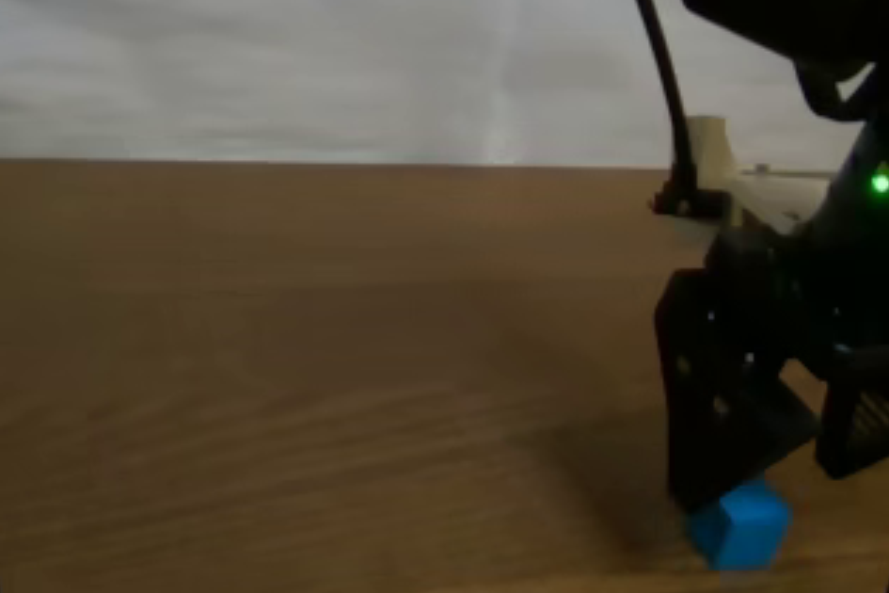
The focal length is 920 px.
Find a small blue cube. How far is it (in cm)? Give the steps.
Location: (735, 529)
Endpoints: (703, 555), (786, 506)
Size in the image = sqrt((786 - 703)**2 + (555 - 506)**2) = 96 px
Real size ~ 3.7 cm
Distance from the camera = focal length * real size / size in the image = 920 * 3.7 / 96 = 35.5 cm
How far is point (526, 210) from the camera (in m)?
0.64
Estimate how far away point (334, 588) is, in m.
0.33
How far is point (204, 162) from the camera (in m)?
0.63
